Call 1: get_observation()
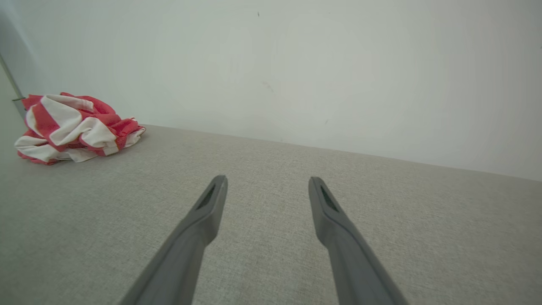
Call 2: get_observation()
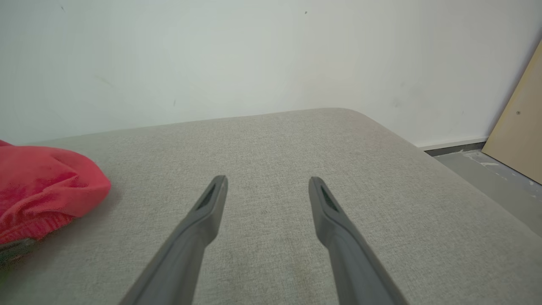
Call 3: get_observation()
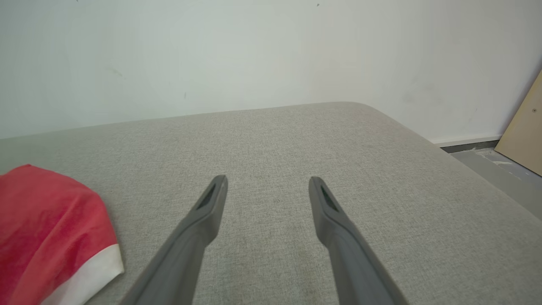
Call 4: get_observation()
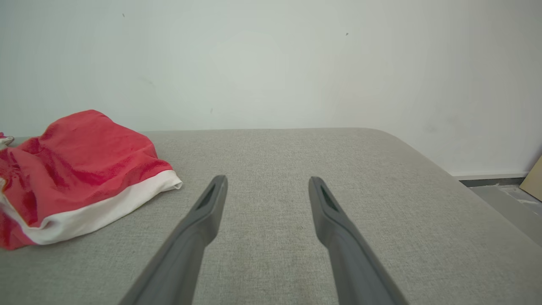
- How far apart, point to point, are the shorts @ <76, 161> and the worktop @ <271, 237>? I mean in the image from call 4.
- 23.3 cm
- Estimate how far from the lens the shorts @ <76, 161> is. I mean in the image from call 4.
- 23.0 cm
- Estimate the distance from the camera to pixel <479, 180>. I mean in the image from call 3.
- 24.1 cm
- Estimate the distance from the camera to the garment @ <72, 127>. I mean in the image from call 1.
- 30.9 cm
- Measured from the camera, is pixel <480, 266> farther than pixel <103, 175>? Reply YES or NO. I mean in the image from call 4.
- NO
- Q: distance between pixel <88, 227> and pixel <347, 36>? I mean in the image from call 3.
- 64.7 cm
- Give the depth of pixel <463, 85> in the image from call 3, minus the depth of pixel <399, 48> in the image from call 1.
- 29.8 cm
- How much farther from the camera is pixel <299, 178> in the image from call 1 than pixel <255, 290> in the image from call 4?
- 11.5 cm
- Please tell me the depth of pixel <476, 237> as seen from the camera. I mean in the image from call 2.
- 18.7 cm
